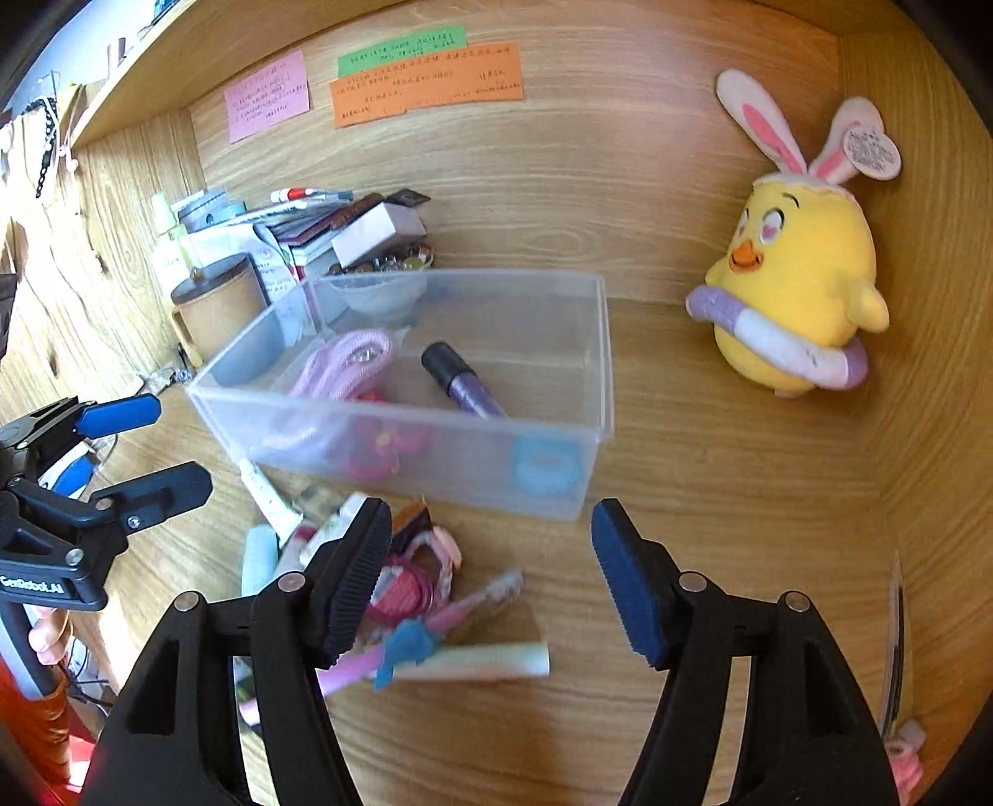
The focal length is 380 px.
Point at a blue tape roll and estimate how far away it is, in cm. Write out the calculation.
Position in the image: (545, 472)
Edge pixels: (512, 463), (584, 469)
Span in the image = √((584 − 512)² + (469 − 463)²) = 72 px
True span ≈ 3.3 cm
Distance = focal length × true span / span in the image = 380 × 3.3 / 72 = 17.4 cm
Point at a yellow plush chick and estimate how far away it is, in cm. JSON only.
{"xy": [801, 279], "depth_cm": 17.7}
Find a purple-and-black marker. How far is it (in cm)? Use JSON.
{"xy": [463, 382], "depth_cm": 25.5}
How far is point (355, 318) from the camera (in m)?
0.341
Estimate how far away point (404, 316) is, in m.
0.322
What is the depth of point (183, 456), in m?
0.261
